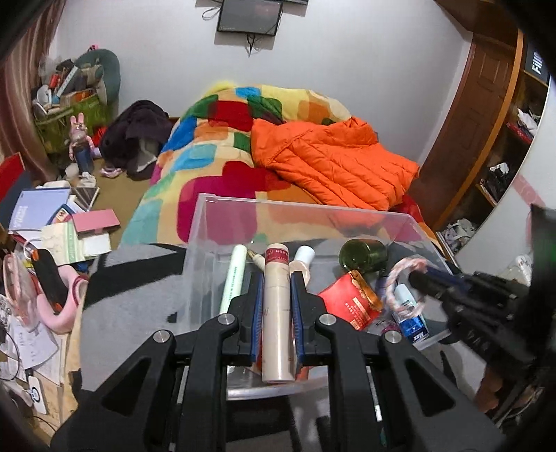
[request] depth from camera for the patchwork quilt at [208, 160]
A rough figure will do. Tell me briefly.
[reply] Somewhere near 52 cm.
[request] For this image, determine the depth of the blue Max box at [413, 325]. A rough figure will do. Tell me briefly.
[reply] About 18 cm from the camera.
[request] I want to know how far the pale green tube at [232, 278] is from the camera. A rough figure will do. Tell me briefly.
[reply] 19 cm, roughly.
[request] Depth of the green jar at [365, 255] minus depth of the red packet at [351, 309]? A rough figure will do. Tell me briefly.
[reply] Roughly 3 cm farther from the camera.
